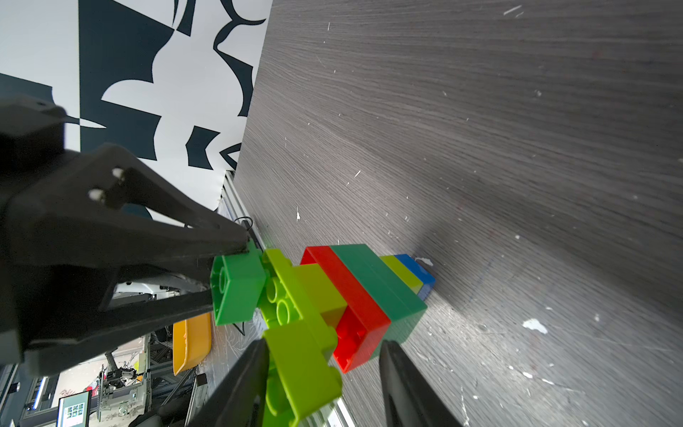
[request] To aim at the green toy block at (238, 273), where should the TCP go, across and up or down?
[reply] Left 4.5 centimetres and up 1.2 centimetres
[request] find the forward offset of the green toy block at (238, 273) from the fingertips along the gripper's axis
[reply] 3.0 centimetres
